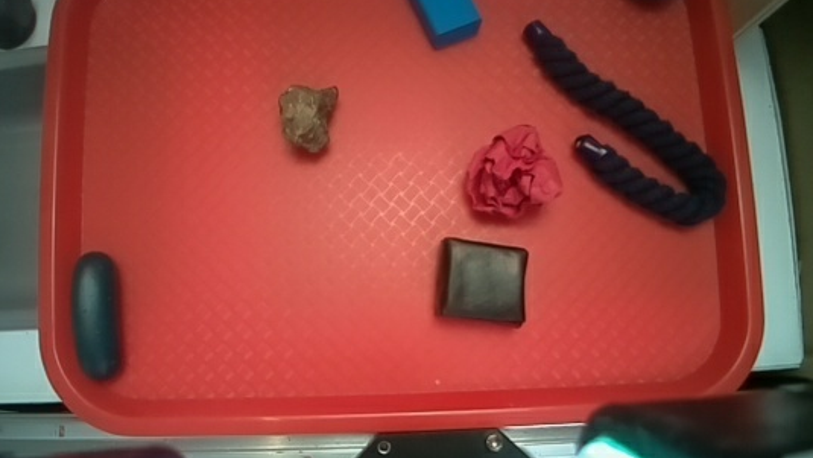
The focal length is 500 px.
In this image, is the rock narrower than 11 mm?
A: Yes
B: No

B

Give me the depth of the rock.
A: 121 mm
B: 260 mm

B

